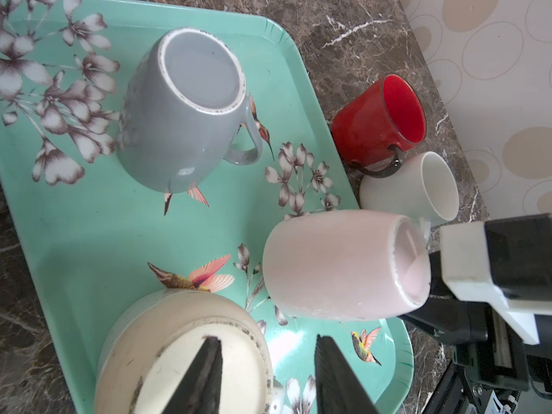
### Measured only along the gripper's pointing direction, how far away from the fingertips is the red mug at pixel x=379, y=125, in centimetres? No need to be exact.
24 cm

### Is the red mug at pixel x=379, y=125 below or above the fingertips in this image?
above

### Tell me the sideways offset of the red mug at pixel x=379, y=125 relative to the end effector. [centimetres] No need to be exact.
right by 13 cm

